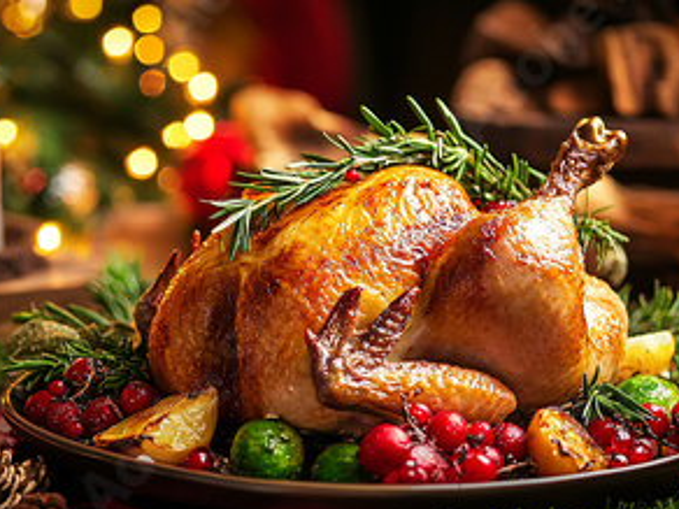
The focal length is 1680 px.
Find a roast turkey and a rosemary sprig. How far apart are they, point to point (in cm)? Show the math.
Roast turkey: at (394, 300), depth ~ 90.7 cm
Rosemary sprig: at (373, 159), depth ~ 100.1 cm
Difference in the image plane ~ 8.6 cm
Depth difference = 100.1 - 90.7 = 9.4 cm
Total distance = sqrt(difference in the image plane**2 + depth difference**2) = sqrt(8.6**2 + 9.4**2) = 12.7 cm
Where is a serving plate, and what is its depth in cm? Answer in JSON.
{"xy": [345, 498], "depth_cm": 84.7}
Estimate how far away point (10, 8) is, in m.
1.789
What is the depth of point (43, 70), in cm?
179.6
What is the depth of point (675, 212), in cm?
136.1
